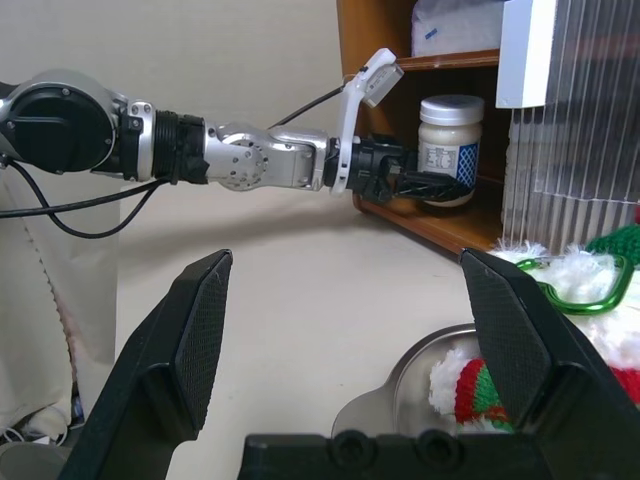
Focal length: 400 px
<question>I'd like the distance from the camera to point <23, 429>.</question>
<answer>101.2 centimetres.</answer>
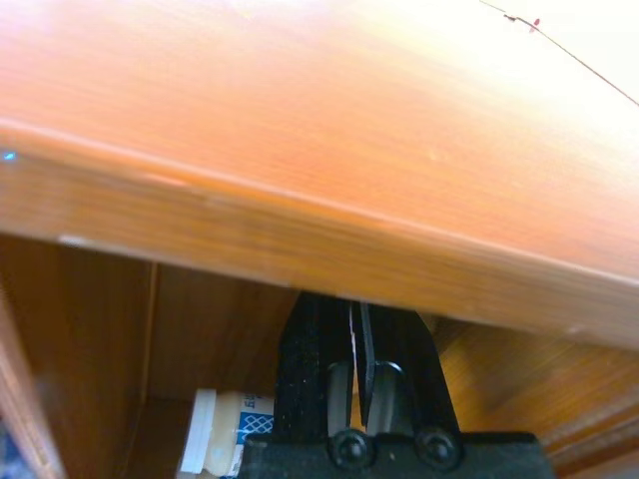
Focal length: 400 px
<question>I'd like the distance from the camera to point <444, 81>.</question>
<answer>8.1 centimetres.</answer>
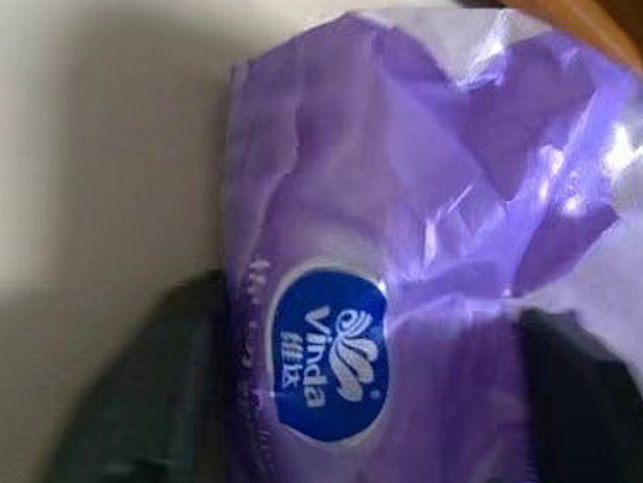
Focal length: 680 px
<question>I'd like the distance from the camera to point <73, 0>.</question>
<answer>11.7 centimetres.</answer>
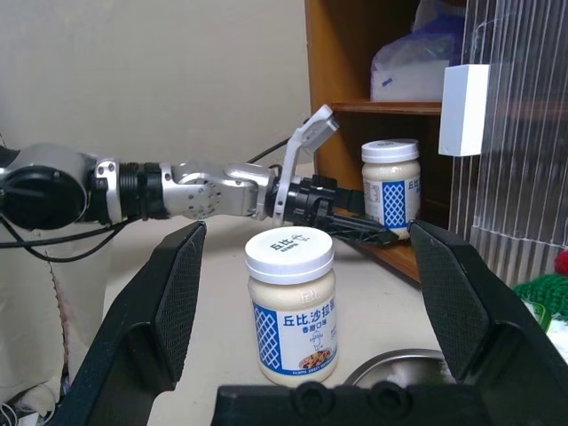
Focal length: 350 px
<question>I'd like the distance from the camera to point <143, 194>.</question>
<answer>34.1 centimetres.</answer>
